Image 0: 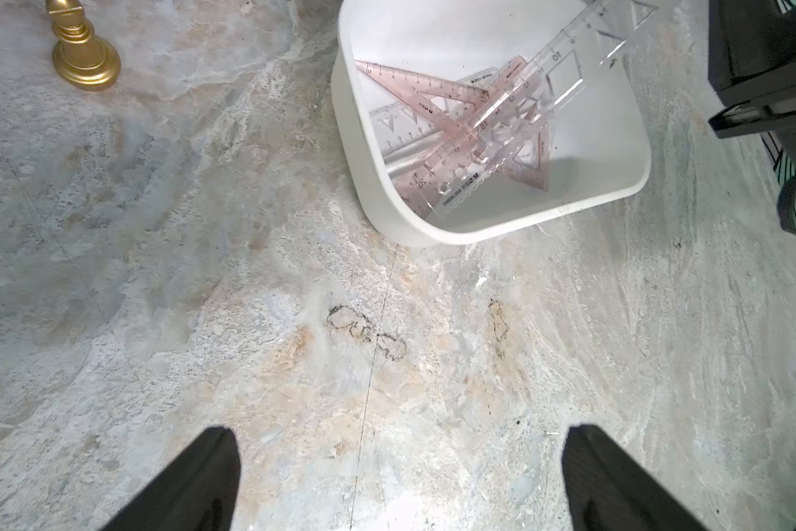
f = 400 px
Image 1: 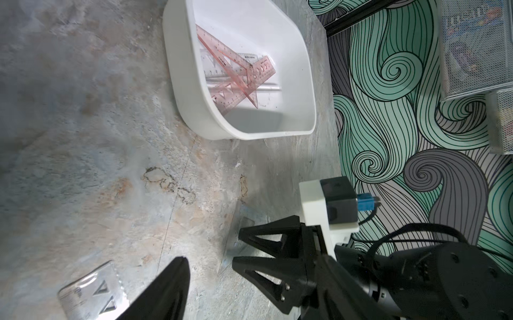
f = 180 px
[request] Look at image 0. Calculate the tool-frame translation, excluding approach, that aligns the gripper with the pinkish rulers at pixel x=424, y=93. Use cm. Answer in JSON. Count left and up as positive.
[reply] {"left_cm": -1.9, "up_cm": 3.1}
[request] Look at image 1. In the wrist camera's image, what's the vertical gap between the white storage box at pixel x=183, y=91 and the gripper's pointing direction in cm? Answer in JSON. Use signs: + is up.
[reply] {"up_cm": 6.9}
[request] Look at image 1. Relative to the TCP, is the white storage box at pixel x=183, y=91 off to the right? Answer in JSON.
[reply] {"answer": false}
